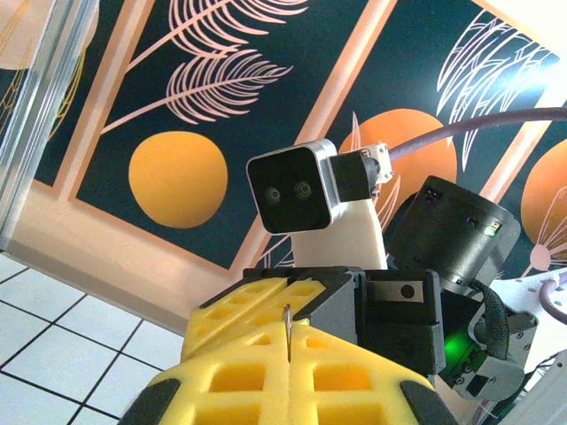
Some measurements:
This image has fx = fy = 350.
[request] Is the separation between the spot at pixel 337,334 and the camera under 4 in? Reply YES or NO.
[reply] NO
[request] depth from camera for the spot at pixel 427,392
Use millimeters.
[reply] 60
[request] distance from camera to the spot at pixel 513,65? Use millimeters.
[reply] 601
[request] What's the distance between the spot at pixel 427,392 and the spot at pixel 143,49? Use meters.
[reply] 0.654
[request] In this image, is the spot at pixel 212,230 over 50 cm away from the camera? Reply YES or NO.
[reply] YES
